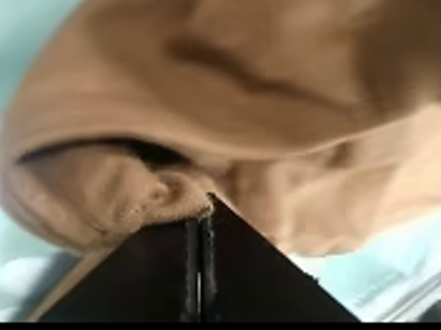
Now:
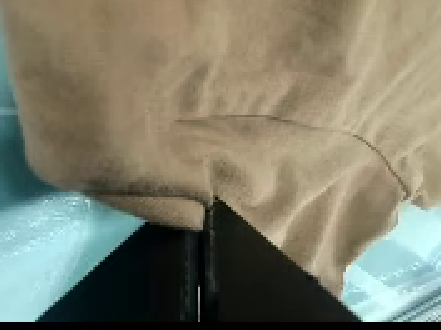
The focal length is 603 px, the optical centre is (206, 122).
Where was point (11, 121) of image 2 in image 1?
out of view
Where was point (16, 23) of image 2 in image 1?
out of view
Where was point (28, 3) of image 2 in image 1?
out of view
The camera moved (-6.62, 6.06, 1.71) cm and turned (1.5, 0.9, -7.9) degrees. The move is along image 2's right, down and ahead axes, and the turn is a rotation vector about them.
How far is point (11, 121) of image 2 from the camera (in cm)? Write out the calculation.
Match in image 1: out of view, so can't triangulate
Depth by eye ≈ 12.6 cm
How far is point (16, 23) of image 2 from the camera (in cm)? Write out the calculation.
Match in image 1: out of view, so can't triangulate
Depth by eye ≈ 11.4 cm
